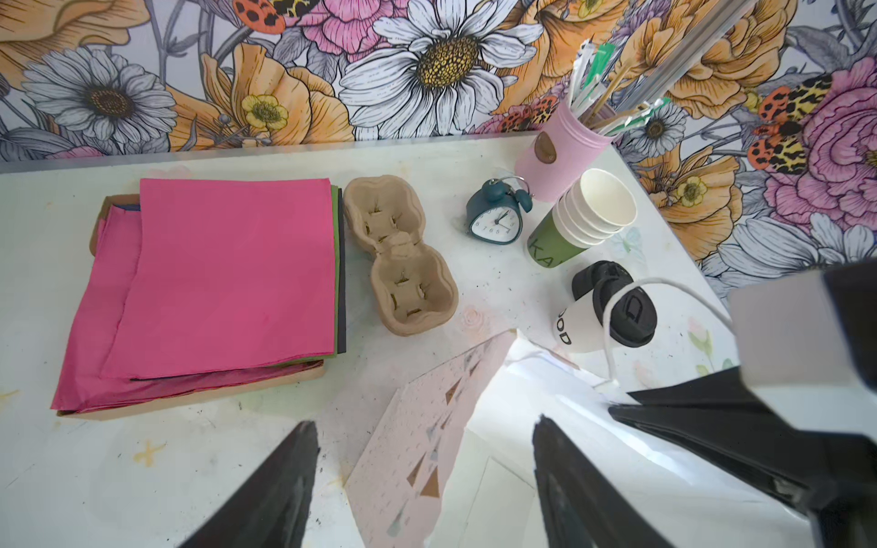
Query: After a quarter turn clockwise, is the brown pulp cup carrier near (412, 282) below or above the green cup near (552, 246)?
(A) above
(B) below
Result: (A) above
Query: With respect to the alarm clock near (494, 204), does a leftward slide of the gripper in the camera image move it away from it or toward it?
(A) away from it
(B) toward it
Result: (A) away from it
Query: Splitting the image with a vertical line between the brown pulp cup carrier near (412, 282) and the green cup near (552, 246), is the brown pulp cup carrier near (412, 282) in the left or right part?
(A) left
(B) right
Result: (A) left
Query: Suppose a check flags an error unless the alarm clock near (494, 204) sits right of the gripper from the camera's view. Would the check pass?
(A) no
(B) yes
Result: (B) yes
